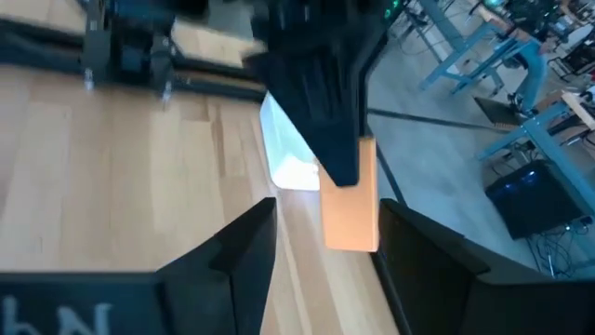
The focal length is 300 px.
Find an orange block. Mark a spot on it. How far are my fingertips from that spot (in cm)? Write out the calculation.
Where the fingertips would meet: pixel (325, 216), depth ≈ 10.9 cm
Orange block: pixel (348, 203), depth ≈ 16.4 cm
Forward = object depth - fingertip depth = 16.4 - 10.9 = 5.5 cm
Right of the fingertips ≈ 1.8 cm
Down from the fingertips ≈ 0.2 cm
Total distance = sqrt(forward^2 + right^2 + down^2) = sqrt(5.5^2 + 1.8^2 + 0.2^2) = 5.8 cm
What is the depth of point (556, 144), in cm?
238.1
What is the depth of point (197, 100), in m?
0.529
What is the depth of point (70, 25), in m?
0.488
